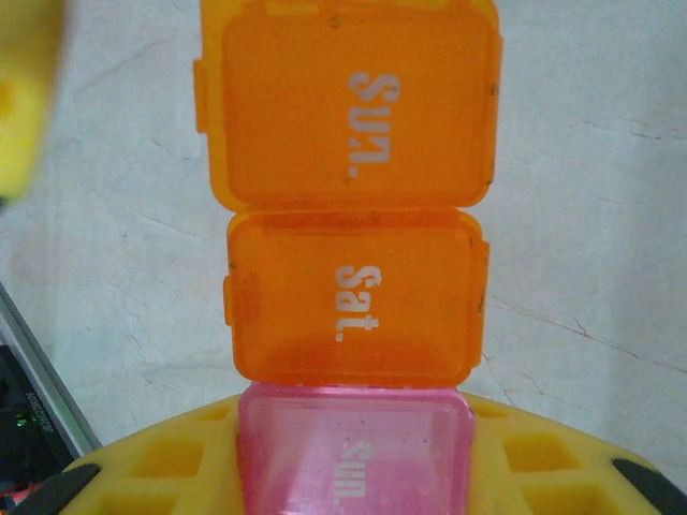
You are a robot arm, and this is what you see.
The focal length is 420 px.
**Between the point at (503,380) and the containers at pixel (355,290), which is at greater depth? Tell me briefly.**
The point at (503,380).

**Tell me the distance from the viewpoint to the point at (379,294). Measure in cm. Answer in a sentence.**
Its depth is about 6.3 cm.

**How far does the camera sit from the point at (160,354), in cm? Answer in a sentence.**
Its depth is about 29.0 cm.

